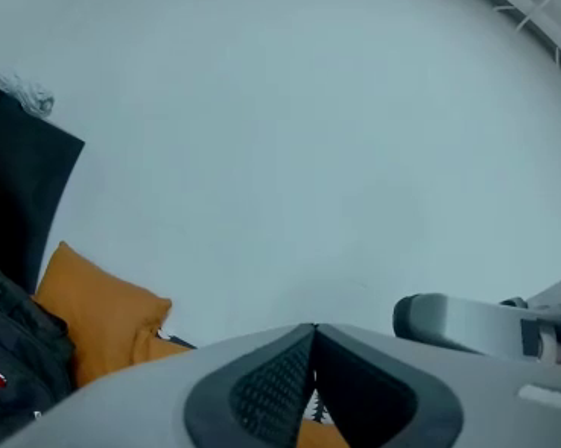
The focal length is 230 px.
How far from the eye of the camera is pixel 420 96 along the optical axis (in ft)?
2.463

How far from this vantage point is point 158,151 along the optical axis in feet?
2.512

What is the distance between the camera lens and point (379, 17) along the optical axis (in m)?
0.782

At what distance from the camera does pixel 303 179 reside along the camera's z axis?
0.743 meters

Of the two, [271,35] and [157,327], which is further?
[271,35]

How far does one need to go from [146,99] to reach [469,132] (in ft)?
4.342

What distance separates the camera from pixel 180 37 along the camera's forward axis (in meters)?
0.799

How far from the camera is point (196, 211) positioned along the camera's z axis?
2.439 feet

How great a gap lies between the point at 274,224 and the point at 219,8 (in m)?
1.016

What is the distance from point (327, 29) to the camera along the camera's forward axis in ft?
2.572

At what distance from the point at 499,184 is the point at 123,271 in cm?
150.9

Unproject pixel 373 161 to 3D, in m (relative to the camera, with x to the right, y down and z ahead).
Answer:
(0.320, -0.219, 0.740)

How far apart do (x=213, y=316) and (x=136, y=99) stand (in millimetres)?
861

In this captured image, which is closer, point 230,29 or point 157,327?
point 157,327

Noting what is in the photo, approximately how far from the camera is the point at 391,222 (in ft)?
2.375

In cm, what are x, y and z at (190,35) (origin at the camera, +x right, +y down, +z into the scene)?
(-41.0, -79.3, 79.8)

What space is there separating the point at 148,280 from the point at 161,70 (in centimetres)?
80.0

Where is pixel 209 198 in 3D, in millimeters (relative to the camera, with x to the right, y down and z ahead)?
(-234, -83, 746)

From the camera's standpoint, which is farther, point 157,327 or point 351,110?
point 351,110

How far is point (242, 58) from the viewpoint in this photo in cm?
78.4

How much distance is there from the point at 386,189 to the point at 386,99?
0.367m
